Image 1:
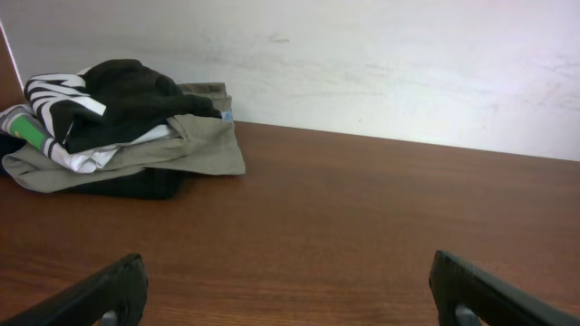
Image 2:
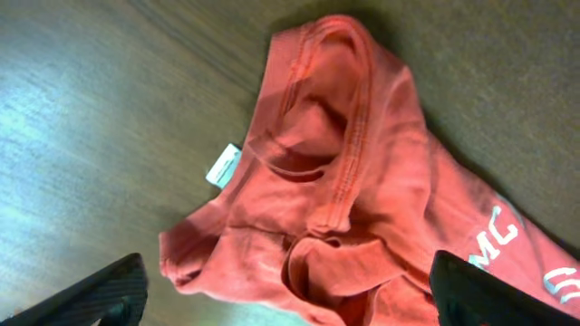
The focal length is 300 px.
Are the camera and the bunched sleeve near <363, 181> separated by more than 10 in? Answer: No
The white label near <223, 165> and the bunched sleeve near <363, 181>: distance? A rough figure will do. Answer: Approximately 4 in
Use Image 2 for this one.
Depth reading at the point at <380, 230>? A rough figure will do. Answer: Approximately 8 in
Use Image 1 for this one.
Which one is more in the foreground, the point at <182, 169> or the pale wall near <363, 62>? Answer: The point at <182, 169>
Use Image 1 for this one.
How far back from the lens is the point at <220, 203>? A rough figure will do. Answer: Approximately 15 in
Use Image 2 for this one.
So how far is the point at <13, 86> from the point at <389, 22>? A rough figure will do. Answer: Approximately 9 in
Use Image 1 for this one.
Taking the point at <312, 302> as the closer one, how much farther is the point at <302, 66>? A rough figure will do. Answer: Approximately 12 in
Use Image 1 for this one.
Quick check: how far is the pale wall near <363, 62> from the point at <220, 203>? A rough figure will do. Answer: Approximately 15 in
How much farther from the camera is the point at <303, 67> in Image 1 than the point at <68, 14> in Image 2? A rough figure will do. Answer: 16 in
